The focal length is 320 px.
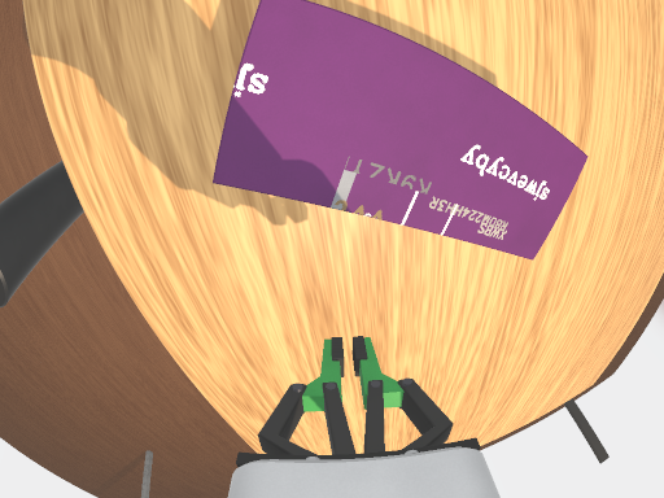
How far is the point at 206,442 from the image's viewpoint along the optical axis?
1.937m

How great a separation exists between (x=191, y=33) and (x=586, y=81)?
1.124ft

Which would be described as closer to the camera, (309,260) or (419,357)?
(309,260)

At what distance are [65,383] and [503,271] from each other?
232.9cm

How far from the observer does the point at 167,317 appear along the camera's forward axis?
268 millimetres

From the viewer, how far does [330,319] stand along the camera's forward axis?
304mm

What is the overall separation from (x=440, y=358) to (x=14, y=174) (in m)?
1.469

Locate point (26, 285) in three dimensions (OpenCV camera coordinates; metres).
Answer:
(-1.450, 0.175, 1.000)

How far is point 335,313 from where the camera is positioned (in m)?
0.301

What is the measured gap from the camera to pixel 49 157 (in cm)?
77.4

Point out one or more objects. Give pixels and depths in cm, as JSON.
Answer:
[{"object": "box", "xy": [389, 132], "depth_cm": 12.0}]

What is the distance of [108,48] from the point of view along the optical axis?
0.142 meters

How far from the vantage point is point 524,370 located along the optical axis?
48.2 cm

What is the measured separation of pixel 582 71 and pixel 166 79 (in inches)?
13.94

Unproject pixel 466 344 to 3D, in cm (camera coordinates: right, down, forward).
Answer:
(17.7, 12.6, 38.0)

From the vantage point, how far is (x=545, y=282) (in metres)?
0.348

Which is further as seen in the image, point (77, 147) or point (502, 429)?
point (502, 429)

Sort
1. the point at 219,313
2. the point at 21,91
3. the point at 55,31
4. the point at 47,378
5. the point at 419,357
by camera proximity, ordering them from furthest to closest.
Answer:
the point at 47,378
the point at 21,91
the point at 419,357
the point at 219,313
the point at 55,31
